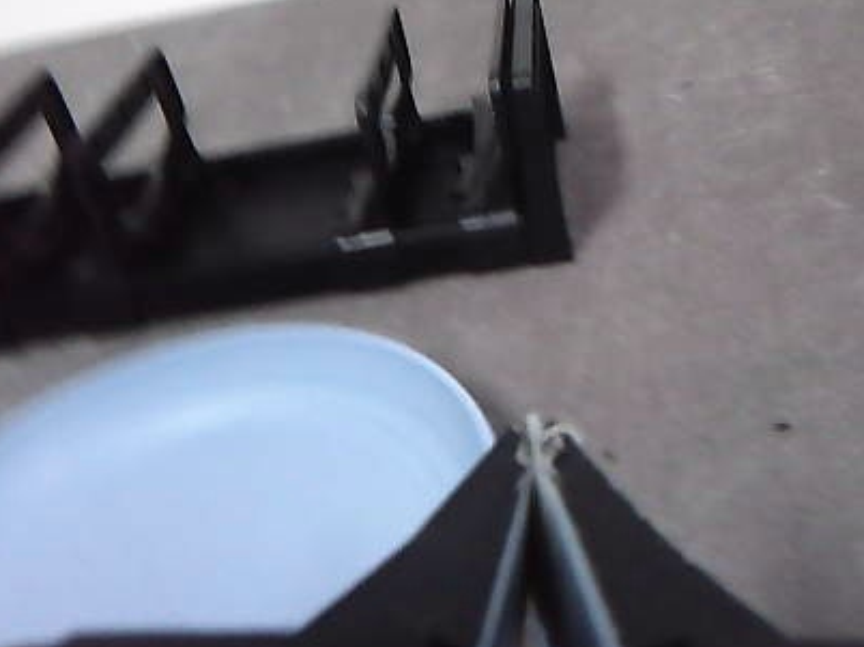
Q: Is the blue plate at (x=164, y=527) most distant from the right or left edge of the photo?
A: Right.
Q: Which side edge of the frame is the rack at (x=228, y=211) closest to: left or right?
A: Left.
